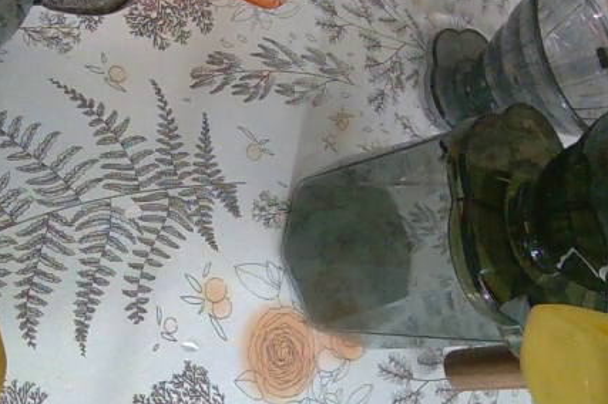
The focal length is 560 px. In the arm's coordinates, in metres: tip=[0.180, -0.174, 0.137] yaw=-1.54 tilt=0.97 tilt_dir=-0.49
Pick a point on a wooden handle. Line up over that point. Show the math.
Wooden handle: pixel (484, 366)
Where the gripper would land: (46, 333)
Offset right in the picture: about 0.199 m
Offset up in the picture: about -0.017 m
Picture right, in the arm's axes = (cos(yaw), sin(yaw)) = (cos(-1.54), sin(-1.54)) = (0.031, -1.000)
Picture up, in the arm's axes = (-sin(yaw), cos(yaw)) = (1.000, 0.031)
Move = offset right * picture right + offset up * picture up = 0.199 * (0.031, -1.000) + (-0.017) * (1.000, 0.031) = (-0.011, -0.200) m
New position = tip + move = (0.180, -0.174) + (-0.011, -0.200) = (0.169, -0.374) m
Length of the move = sqrt((-0.011)^2 + (-0.200)^2) = 0.200 m
Lined up before the move (within 0.02 m)? 0.200 >= 0.02, so no
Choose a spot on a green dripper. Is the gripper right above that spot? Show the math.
Green dripper: pixel (601, 202)
Where the gripper would land: (46, 333)
Offset right in the picture: about 0.114 m
Offset up in the picture: about 0.035 m
Picture right, in the arm's axes = (cos(yaw), sin(yaw)) = (cos(-1.54), sin(-1.54)) = (0.031, -1.000)
Picture up, in the arm's axes = (-sin(yaw), cos(yaw)) = (1.000, 0.031)
Move = offset right * picture right + offset up * picture up = 0.114 * (0.031, -1.000) + 0.035 * (1.000, 0.031) = (0.039, -0.113) m
New position = tip + move = (0.180, -0.174) + (0.039, -0.113) = (0.219, -0.287) m
Length of the move = sqrt(0.039^2 + (-0.113)^2) = 0.120 m
Lined up (within 0.02 m)? 0.120 >= 0.02, so no
